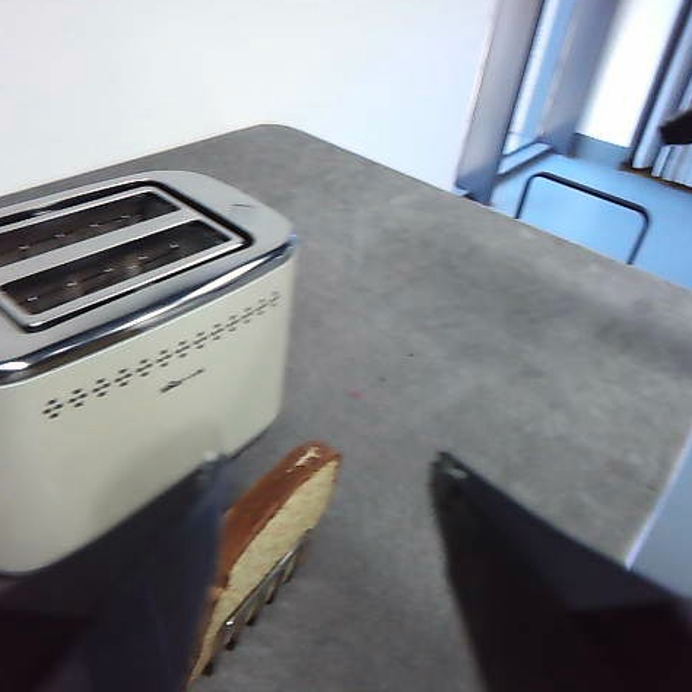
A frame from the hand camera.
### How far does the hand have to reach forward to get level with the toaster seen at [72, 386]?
19.4 centimetres

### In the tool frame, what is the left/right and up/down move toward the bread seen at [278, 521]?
2.6 centimetres to the left, then 12.4 centimetres down

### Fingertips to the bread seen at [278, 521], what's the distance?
20.2 centimetres

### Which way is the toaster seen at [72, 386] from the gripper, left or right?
left

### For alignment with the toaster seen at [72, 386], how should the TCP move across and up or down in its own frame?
13.1 centimetres to the left, then 6.8 centimetres down

